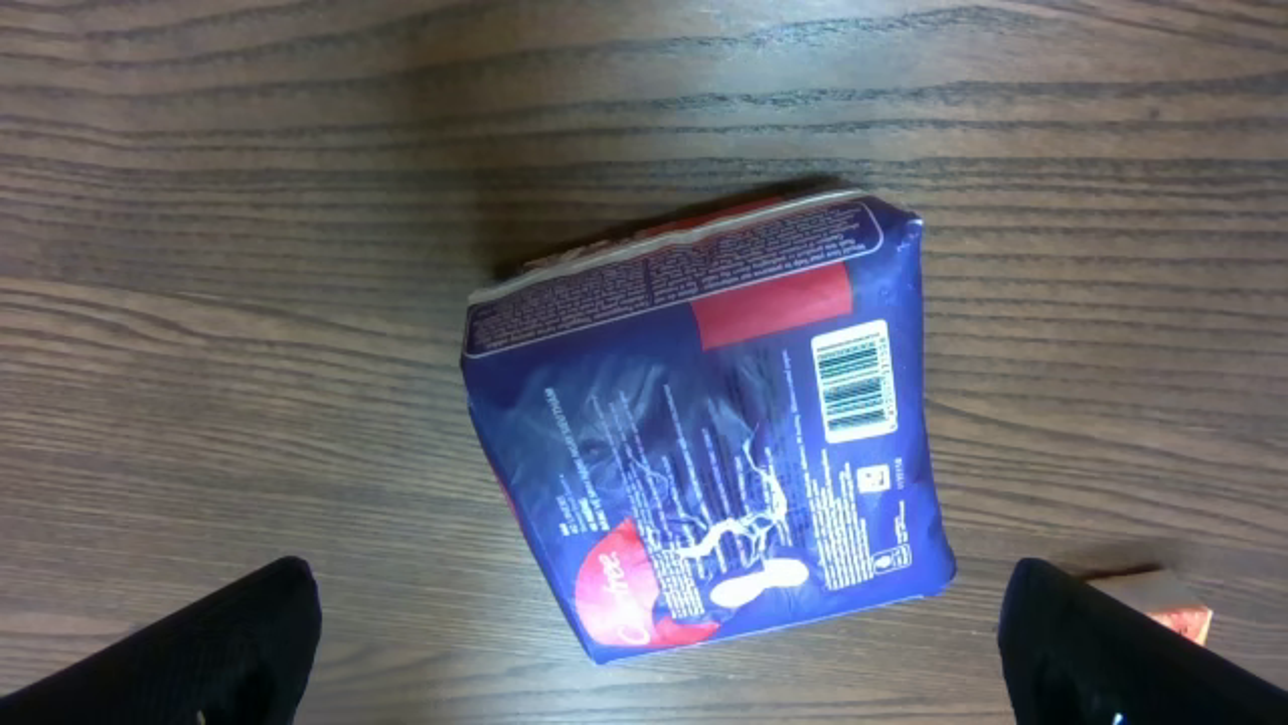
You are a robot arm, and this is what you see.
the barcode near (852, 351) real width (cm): 1.9
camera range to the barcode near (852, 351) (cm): 16.0
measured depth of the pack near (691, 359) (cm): 16.0
